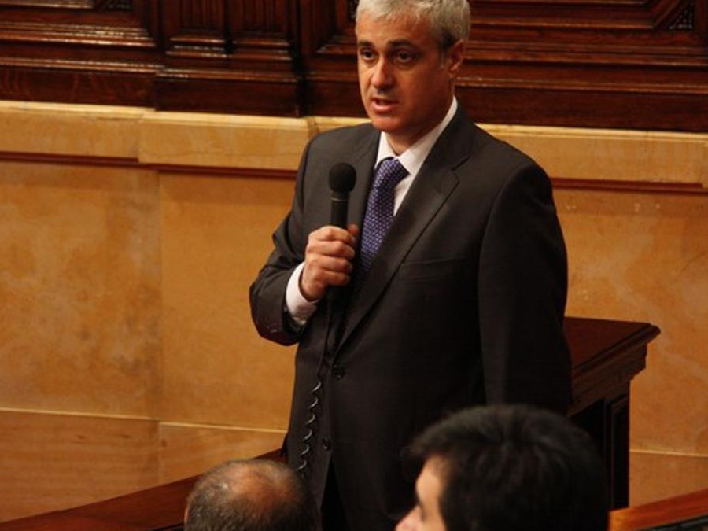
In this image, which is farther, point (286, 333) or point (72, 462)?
point (72, 462)

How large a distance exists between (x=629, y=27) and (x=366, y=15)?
443 cm

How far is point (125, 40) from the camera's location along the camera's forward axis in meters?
11.9

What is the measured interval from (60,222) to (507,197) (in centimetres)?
564

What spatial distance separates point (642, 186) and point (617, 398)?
206cm

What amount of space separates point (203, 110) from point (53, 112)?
0.54 m

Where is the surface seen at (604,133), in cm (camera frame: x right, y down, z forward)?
(73, -39, 1109)

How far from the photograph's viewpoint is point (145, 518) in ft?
23.4

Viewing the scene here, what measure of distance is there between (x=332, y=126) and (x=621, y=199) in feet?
3.25

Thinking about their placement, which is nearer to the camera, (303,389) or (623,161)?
(303,389)

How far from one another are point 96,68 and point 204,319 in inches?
34.0

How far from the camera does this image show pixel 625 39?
11133 millimetres

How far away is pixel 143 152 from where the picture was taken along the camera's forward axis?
38.5ft

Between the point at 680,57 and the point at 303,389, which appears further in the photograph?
the point at 680,57

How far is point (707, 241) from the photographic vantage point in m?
11.0

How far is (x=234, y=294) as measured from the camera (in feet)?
38.7

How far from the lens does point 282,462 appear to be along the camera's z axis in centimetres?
644

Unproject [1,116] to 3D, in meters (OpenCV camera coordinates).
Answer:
(-1.11, -0.47, 11.99)

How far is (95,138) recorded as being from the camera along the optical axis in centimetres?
1186

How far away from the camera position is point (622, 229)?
1116 cm

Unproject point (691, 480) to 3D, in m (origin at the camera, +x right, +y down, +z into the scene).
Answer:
(1.00, 0.64, 11.30)
